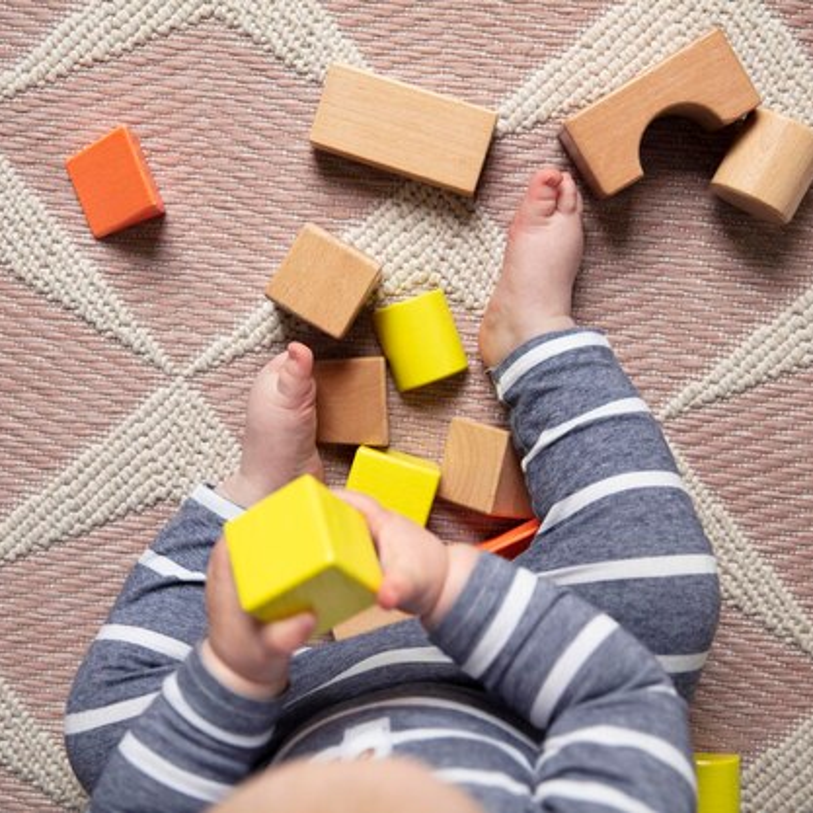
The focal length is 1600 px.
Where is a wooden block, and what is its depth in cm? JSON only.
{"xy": [656, 96], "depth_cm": 64.6}
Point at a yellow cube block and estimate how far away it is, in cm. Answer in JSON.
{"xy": [303, 556], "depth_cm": 52.9}
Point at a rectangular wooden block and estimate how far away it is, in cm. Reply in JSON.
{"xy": [402, 129], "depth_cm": 65.4}
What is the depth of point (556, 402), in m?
0.64
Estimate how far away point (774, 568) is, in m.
0.67
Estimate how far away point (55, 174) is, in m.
0.68
